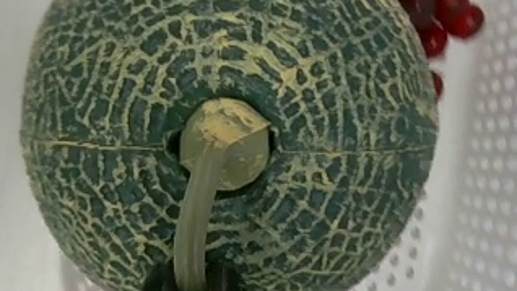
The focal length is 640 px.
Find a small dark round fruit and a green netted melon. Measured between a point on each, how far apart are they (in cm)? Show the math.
Small dark round fruit: pixel (465, 23), depth ~ 32.0 cm
Green netted melon: pixel (259, 15), depth ~ 14.2 cm
Offset in the image plane ~ 12.5 cm
Depth offset = 32.0 - 14.2 = 17.8 cm
Straight-line distance = sqrt(offset in the image plane**2 + depth offset**2) = sqrt(12.5**2 + 17.8**2) = 21.8 cm
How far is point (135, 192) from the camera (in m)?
0.14
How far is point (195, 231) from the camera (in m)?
0.13
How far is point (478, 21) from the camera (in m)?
0.32
